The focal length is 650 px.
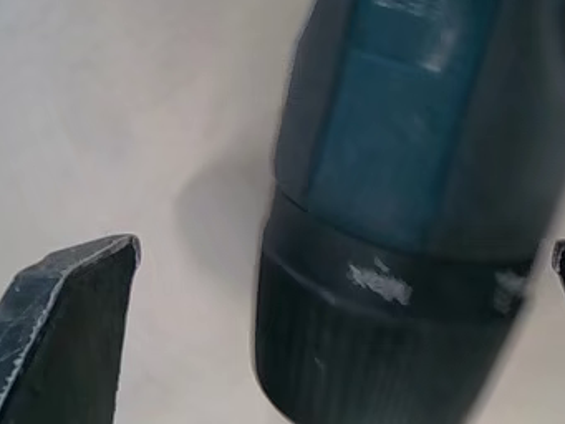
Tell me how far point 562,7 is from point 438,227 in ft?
0.10

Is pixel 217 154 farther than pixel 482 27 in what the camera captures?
Yes

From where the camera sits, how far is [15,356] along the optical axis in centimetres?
6.6

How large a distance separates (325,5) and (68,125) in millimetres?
59

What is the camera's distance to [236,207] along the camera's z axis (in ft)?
0.38

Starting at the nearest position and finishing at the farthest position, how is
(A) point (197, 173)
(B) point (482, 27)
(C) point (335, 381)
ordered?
(B) point (482, 27)
(C) point (335, 381)
(A) point (197, 173)

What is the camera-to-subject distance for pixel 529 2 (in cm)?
7.1

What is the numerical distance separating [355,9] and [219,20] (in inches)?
1.35

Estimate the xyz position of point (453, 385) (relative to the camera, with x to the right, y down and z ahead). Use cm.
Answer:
(2.4, 2.4, 9.1)

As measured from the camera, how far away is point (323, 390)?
92 mm

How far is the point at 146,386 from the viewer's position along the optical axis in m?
0.14

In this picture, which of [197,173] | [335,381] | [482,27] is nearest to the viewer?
[482,27]

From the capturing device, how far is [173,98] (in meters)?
0.11

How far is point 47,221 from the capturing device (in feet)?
0.41

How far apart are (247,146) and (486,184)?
1.72 inches

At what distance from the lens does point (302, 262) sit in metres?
0.09

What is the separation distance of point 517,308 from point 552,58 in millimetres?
35

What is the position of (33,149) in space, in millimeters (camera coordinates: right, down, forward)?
(-45, -12, 120)

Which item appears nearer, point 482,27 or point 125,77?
point 482,27

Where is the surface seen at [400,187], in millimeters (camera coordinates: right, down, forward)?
(14, -3, 79)

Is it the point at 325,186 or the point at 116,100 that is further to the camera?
the point at 116,100

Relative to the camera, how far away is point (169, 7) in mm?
102

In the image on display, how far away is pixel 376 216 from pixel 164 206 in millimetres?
50
